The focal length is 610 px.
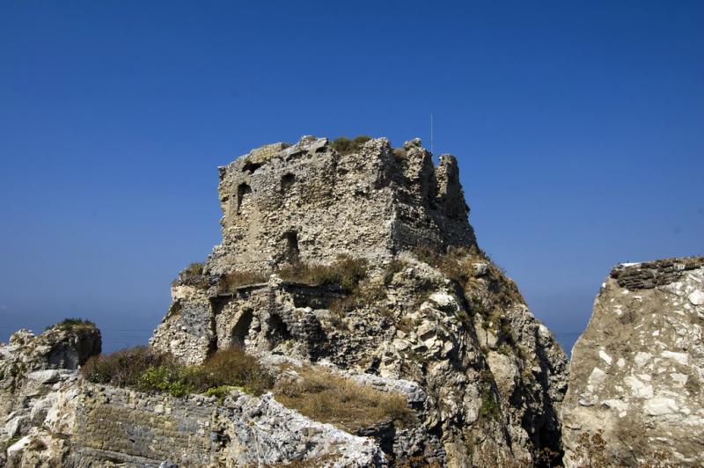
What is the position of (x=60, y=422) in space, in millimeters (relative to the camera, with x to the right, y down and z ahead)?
(-6811, 4407, 14219)

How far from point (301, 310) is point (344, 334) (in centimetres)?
143

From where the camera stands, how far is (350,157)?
2234cm

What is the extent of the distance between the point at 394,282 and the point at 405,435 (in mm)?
7839

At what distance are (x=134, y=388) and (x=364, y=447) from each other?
662 centimetres

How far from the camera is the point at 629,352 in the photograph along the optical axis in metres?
5.79

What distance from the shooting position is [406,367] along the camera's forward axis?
16938 mm

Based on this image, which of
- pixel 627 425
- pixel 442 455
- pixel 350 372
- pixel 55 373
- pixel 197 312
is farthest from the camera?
pixel 197 312

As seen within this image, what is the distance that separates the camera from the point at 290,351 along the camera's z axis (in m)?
17.2

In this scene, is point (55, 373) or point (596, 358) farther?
point (55, 373)

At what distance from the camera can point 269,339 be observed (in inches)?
715

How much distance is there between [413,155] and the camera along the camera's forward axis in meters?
23.0

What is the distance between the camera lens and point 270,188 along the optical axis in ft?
79.5

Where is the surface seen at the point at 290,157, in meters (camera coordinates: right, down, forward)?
(-2.42, -3.05, 24.14)

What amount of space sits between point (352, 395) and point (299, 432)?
2606mm

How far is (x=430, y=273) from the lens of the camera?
1959cm

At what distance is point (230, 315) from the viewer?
20781 mm

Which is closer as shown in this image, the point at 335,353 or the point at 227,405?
the point at 227,405

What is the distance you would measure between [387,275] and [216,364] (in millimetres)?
6918

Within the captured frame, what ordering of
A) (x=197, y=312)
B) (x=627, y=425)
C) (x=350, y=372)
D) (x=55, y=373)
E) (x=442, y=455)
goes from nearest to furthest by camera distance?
(x=627, y=425), (x=442, y=455), (x=350, y=372), (x=55, y=373), (x=197, y=312)

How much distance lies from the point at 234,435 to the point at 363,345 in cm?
645

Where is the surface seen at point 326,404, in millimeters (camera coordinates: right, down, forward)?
(-499, 3270, 11695)
